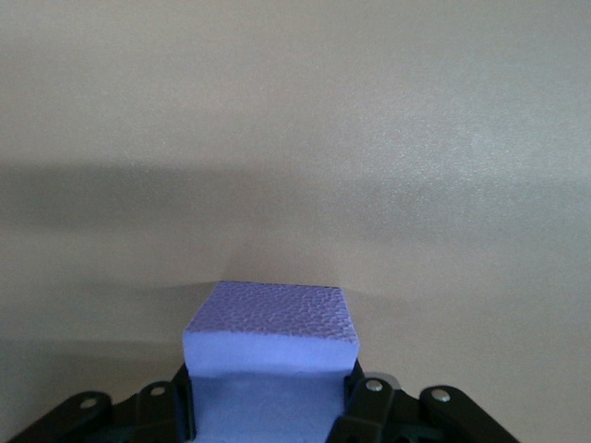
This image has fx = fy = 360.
Prompt: camera to pixel (521, 164) distance pls
(A) 17.0 centimetres (B) 8.2 centimetres
Response: (A) 17.0 centimetres

Prompt: If I drew a straight line from pixel (416, 405) to pixel (192, 220), how long would it be?
(A) 8.4 centimetres (B) 12.1 centimetres
Response: (B) 12.1 centimetres

Prompt: Estimate the true distance between pixel (458, 273) and pixel (84, 139).
(A) 5.2 centimetres (B) 2.7 centimetres (C) 19.2 centimetres (D) 10.0 centimetres
Response: (C) 19.2 centimetres

Prompt: Is the camera closer to pixel (84, 139) than to pixel (301, 420)?
(A) Yes (B) No
Response: (B) No

